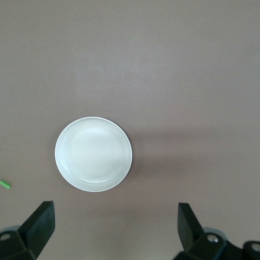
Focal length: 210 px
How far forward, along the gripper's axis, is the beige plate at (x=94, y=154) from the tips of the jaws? 39.2 centimetres
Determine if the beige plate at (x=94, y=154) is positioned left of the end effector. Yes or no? yes
